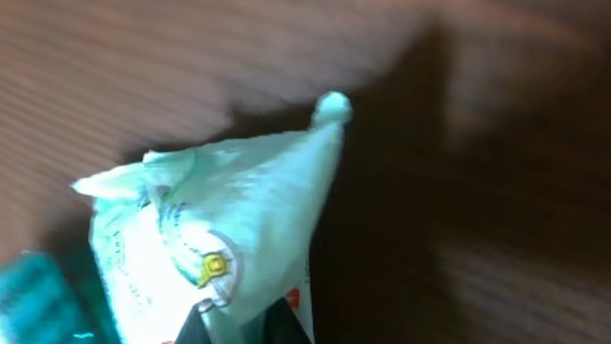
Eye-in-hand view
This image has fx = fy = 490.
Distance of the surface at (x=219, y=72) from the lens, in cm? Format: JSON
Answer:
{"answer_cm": 11.8}
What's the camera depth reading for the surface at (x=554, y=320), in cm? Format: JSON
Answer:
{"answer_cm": 10.5}
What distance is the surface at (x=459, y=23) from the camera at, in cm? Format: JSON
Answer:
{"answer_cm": 9.8}
